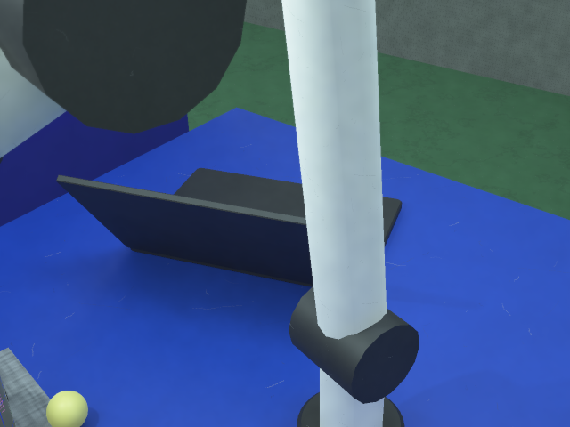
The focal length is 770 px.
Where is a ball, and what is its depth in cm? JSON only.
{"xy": [67, 409], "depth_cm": 74.1}
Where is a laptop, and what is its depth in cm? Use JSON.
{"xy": [215, 222], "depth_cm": 82.6}
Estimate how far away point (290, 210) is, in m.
1.076
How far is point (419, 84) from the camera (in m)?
3.471
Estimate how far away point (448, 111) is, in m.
3.228
